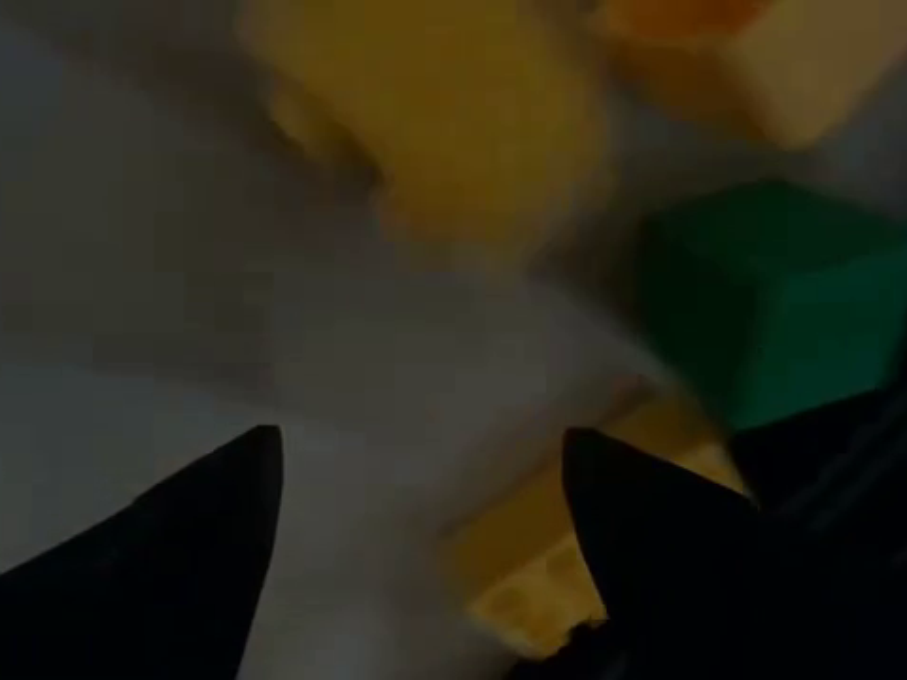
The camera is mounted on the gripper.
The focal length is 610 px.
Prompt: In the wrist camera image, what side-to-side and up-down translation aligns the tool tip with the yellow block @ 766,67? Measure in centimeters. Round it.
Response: right by 4 and up by 6

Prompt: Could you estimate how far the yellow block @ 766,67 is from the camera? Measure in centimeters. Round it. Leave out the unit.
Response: 7

